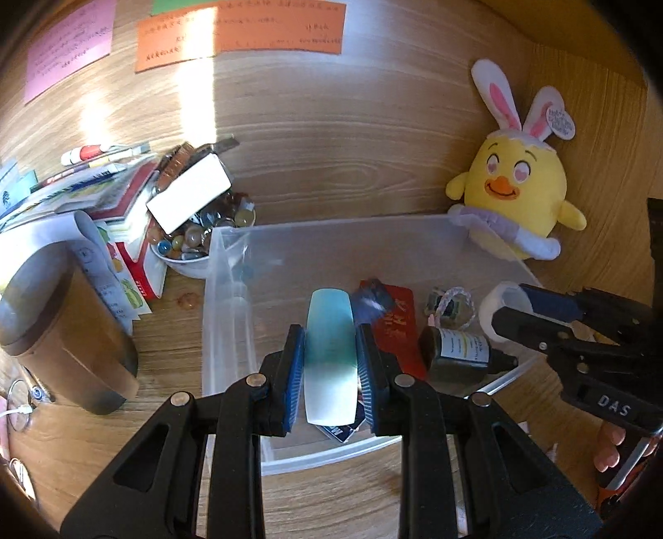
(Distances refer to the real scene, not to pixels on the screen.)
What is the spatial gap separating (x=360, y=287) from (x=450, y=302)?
0.289ft

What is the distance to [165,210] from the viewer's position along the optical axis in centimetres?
17.8

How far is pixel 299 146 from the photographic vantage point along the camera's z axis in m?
0.26

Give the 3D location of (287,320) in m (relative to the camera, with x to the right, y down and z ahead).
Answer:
(-0.037, 0.044, 0.217)

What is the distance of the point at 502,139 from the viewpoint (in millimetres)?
242

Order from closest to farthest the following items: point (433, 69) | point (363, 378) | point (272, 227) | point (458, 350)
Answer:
point (363, 378) → point (458, 350) → point (272, 227) → point (433, 69)

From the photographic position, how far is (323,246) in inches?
8.38

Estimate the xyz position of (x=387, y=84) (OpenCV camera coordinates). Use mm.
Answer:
(64, -210, 229)

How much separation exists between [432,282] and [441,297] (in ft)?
0.15

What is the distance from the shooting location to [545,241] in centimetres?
22.2

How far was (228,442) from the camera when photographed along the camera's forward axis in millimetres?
49

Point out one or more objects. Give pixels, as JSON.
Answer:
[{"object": "pink note", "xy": [68, 47]}, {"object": "orange note", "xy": [240, 30]}]

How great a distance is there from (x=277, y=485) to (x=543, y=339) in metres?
0.18

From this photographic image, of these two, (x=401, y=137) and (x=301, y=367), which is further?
(x=401, y=137)

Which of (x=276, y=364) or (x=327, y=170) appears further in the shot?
(x=327, y=170)

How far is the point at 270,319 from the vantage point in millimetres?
214

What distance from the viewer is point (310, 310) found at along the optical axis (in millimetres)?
130

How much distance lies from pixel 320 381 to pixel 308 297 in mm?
136
